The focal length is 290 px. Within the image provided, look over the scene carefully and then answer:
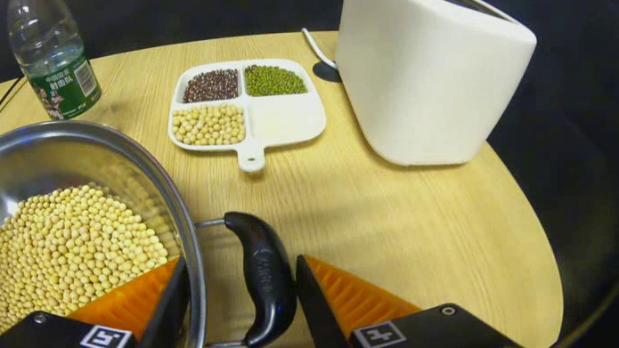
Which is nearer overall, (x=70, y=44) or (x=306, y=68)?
(x=70, y=44)

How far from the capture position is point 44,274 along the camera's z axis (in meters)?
0.143

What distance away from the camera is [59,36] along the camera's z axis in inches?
5.76

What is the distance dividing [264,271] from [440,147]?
200mm

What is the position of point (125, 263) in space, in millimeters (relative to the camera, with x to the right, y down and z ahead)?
(-122, 73, 164)

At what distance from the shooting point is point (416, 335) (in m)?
0.072

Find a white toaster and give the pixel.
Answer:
(424, 69)

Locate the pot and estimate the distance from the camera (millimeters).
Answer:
(24, 168), 159 millimeters

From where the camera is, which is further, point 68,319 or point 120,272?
point 120,272

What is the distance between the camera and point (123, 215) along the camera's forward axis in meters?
0.183

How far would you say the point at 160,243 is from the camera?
0.175 m

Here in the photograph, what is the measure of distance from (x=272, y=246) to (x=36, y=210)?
21.0 cm

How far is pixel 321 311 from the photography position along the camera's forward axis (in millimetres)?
104

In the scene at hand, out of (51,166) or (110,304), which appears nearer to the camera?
(110,304)

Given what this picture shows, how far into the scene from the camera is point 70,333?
51mm

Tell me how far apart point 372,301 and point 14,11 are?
32.0cm

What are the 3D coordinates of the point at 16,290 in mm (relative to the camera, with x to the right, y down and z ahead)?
(-216, 115, 122)

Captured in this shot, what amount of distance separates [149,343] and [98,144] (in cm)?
15.6

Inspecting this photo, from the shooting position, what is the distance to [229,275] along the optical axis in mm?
187
